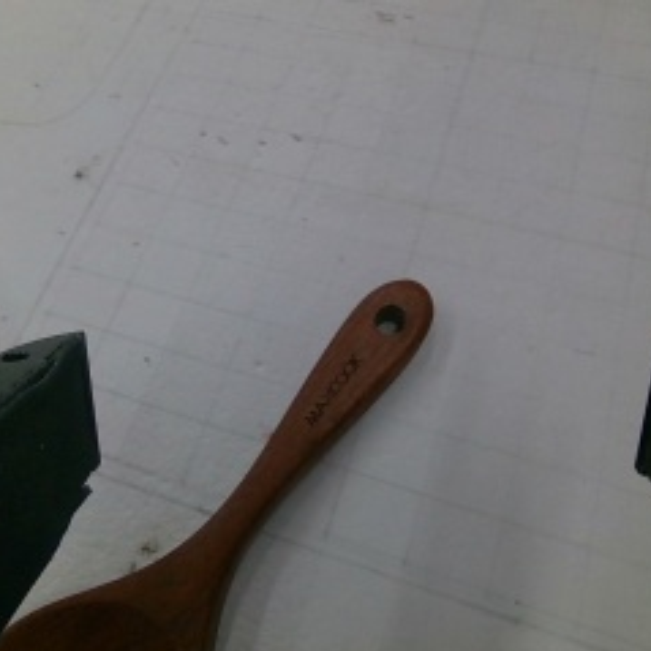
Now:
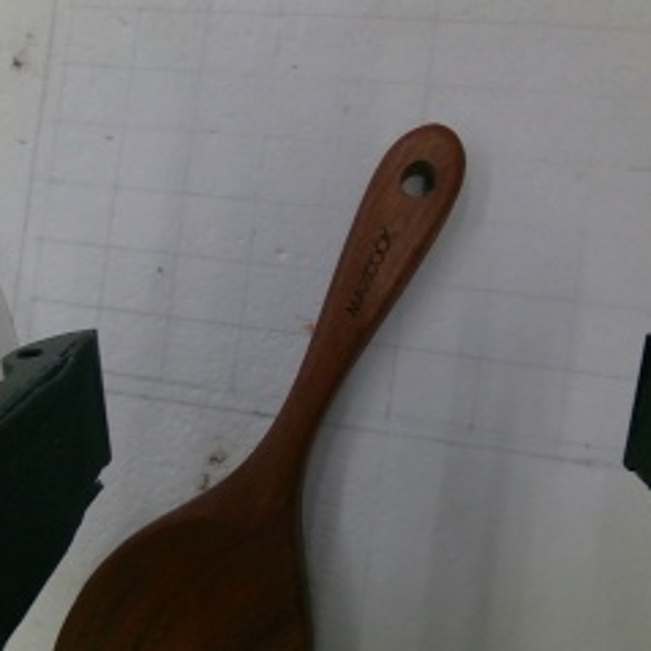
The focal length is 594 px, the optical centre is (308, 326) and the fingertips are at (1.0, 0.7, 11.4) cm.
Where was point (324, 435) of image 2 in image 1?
[260, 542]
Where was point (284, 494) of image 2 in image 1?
[206, 590]
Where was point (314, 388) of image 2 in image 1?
[261, 486]
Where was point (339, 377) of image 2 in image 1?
[287, 480]
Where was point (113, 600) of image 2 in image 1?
out of view
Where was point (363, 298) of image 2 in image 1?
[323, 411]
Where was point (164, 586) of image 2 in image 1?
out of view
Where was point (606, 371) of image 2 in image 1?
[540, 529]
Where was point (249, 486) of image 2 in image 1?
[173, 573]
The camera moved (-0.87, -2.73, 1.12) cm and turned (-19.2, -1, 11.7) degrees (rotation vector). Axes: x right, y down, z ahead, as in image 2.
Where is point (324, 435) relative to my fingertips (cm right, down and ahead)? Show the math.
Match in image 1: (260, 542)
Lens distortion: small
Without the rotation = (260, 542) rotated by (19.2, 1, -11.7) degrees = (295, 339)
Parallax in y = 339 - 435 = -96 px
Pixels from centre = 339 - 326 = 13 px
Depth = (focal length × move down - pixels from centre × move ahead) / parallax = (594 × (-2.73) - 13 × 1.12) / (-96) = (-1621.62 - 14.56) / (-96) = -1636.18 / (-96) = 17.0 cm
Right of the camera = (x - centre x) × depth / focal length = (324 - 308) × 17.0 / 594 = 0.5 cm
Down from the camera = (y - centre y) × depth / focal length = (435 - 326) × 17.0 / 594 = 3.1 cm
Offset = (right, down, depth) - fingertips = (0.5, 3.1, 17.0) - (1.0, 0.7, 11.4) = (-0.5, 2.4, 5.6) cm
Between the fingers? no
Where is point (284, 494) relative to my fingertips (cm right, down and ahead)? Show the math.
Match in image 1: (206, 590)
Lens distortion: small
Without the rotation = (206, 590) rotated by (19.2, 1, -11.7) degrees = (256, 389)
Parallax in y = 389 - 494 = -105 px
Pixels from centre = 389 - 326 = 63 px
Depth = (focal length × move down - pixels from centre × move ahead) / parallax = (594 × (-2.73) - 63 × 1.12) / (-105) = (-1621.62 - 70.56) / (-105) = -1692.18 / (-105) = 16.1 cm
Right of the camera = (x - centre x) × depth / focal length = (284 - 308) × 16.1 / 594 = -0.7 cm
Down from the camera = (y - centre y) × depth / focal length = (494 - 326) × 16.1 / 594 = 4.6 cm
Offset = (right, down, depth) - fingertips = (-0.7, 4.6, 16.1) - (1.0, 0.7, 11.4) = (-1.7, 3.9, 4.7) cm
Between the fingers? no
